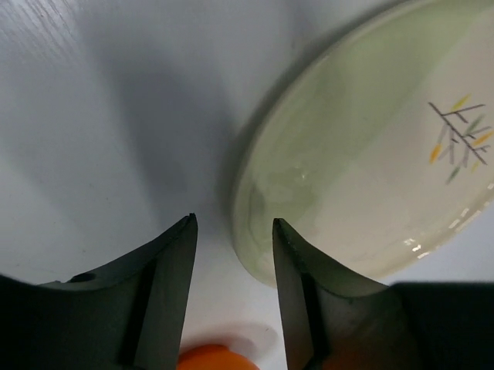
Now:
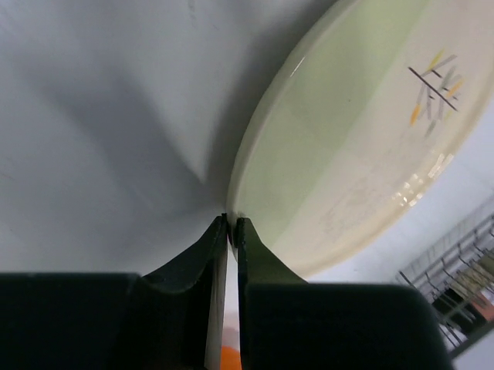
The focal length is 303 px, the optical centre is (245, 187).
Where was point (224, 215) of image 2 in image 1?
on the gripper
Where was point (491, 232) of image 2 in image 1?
out of view
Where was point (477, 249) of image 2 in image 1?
out of view
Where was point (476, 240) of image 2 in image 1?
out of view
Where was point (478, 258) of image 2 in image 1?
out of view
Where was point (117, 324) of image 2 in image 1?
on the gripper
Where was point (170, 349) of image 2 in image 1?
on the gripper
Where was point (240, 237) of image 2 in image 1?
on the gripper
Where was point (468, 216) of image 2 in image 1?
out of view
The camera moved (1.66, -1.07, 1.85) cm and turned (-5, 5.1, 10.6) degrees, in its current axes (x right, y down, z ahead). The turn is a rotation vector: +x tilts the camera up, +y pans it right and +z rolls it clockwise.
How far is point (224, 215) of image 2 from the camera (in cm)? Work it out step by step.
Match in image 1: it moves with the camera, so can't triangulate
Depth ≈ 14.8 cm
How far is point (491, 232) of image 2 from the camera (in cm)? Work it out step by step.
Match in image 1: out of view, so can't triangulate
Depth ≈ 51.1 cm
